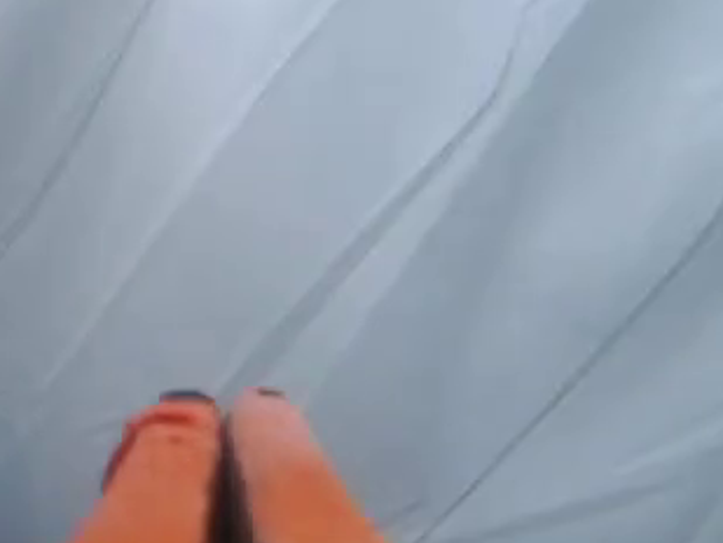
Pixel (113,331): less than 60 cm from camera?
No.

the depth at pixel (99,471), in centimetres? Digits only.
79.6

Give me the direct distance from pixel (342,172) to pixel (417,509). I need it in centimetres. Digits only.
24.0

